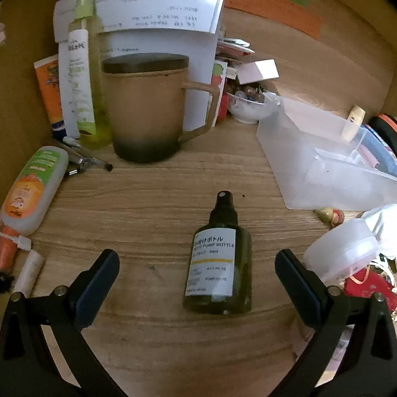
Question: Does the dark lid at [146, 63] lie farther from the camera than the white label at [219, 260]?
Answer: yes

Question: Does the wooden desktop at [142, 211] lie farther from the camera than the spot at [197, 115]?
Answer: no

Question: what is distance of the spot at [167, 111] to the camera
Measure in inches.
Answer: It's roughly 6.5 in from the lens.

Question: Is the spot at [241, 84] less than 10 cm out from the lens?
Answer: no

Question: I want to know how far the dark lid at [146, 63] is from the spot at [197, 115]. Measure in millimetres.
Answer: The distance is about 132 mm.

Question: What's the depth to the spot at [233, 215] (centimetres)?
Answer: The camera is 13.2 cm from the spot at [233, 215].

